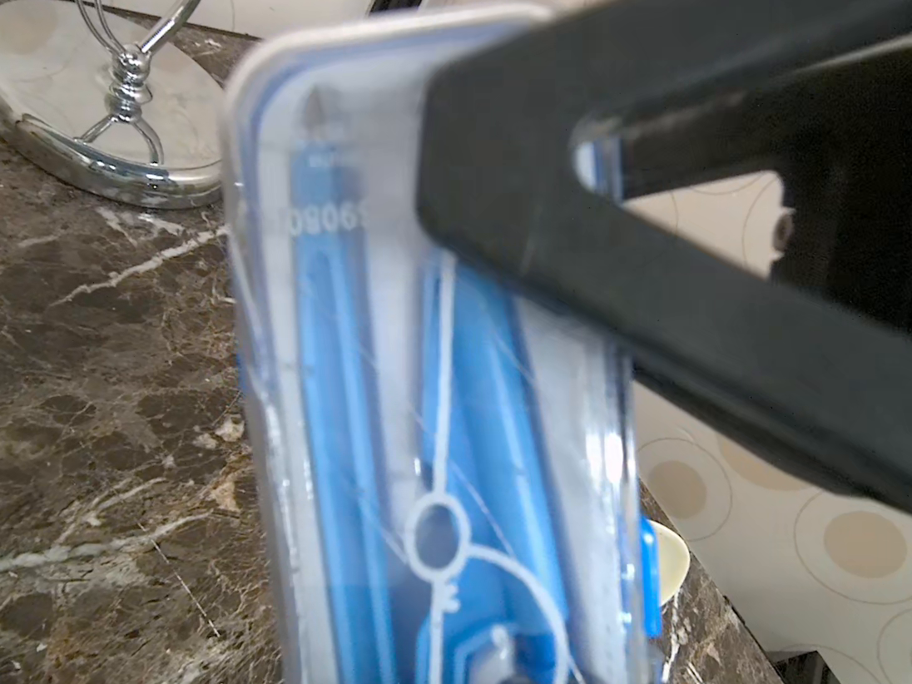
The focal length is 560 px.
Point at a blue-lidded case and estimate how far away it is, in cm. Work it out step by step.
Location: (439, 404)
Endpoints: (260, 485), (632, 442)
Size in the image = √((632 − 260)² + (485 − 442)²) = 374 px
Real size ≈ 4.4 cm
Distance = focal length × real size / size in the image = 560 × 4.4 / 374 = 6.6 cm
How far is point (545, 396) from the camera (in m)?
0.066
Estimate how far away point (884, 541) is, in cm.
46.5
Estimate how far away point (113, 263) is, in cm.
29.9
